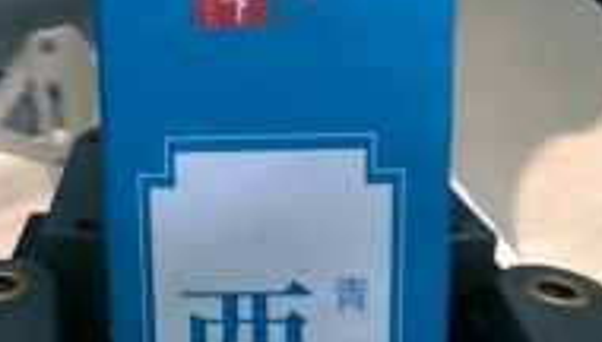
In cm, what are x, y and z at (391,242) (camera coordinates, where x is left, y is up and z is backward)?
(-0.8, -0.7, -7.0)

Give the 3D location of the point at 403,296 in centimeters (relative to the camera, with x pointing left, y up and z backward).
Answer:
(-1.0, -1.2, -7.1)

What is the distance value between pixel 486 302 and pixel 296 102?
0.113 ft

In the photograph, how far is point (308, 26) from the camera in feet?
0.209

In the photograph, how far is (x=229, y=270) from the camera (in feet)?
0.223

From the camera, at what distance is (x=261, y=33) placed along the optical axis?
63 mm

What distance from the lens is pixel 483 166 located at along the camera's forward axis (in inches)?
19.15

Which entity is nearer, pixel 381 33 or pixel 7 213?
pixel 381 33

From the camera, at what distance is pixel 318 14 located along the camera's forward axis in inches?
2.50

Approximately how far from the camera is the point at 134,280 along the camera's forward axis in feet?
0.219

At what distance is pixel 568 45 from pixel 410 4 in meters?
0.360

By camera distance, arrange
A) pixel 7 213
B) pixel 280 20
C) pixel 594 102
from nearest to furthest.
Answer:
pixel 280 20 → pixel 594 102 → pixel 7 213

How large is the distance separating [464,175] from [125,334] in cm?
45.9

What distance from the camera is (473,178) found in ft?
1.640

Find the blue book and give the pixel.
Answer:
[274,80]

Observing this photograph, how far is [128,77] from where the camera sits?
0.204ft

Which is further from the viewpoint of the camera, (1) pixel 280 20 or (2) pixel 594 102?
(2) pixel 594 102
